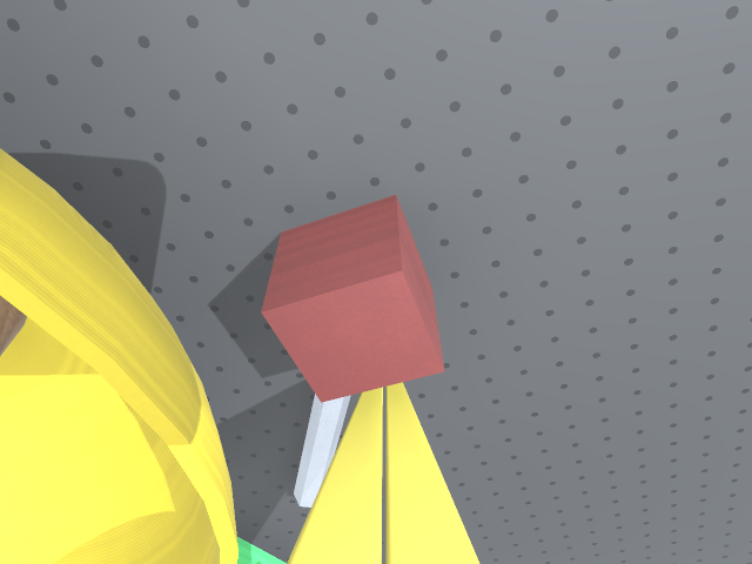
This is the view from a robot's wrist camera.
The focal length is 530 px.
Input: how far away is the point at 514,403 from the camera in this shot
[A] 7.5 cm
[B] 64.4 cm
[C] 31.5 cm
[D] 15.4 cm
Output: D
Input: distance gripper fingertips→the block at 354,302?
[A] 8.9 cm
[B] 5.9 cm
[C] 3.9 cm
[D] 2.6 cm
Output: C
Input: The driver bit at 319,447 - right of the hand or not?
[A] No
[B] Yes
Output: A
